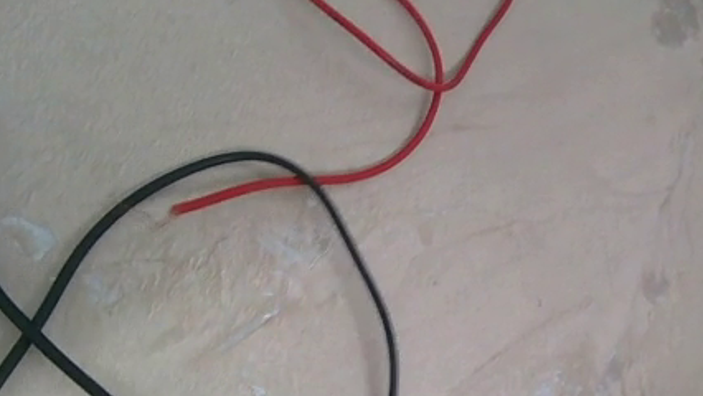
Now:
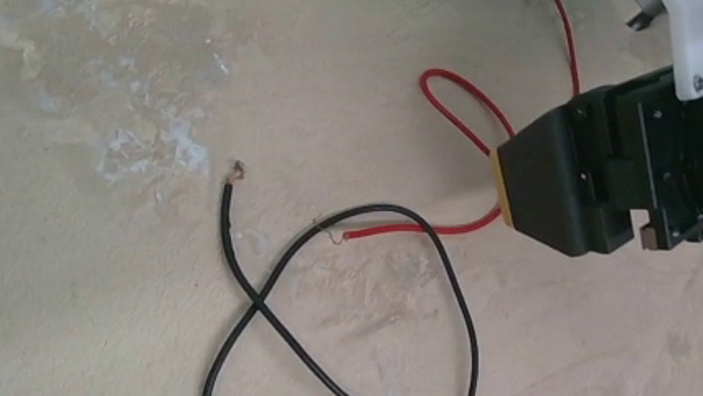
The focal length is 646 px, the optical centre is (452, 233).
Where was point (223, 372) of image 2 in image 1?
out of view
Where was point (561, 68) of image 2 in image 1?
out of view
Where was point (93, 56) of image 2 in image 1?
out of view
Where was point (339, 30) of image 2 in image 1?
out of view
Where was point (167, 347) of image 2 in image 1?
out of view
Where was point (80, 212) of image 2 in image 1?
out of view
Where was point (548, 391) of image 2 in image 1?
[497, 374]
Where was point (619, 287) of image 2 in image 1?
[581, 222]
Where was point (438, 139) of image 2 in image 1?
[319, 46]
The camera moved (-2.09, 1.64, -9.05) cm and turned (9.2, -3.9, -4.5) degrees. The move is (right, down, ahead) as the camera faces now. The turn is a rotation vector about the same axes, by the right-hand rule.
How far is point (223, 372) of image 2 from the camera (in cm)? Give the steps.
Same point in image 1: out of view, so can't triangulate
Depth by eye ≈ 24.2 cm
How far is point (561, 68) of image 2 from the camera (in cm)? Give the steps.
Same point in image 1: out of view, so can't triangulate
Depth by eye ≈ 41.1 cm
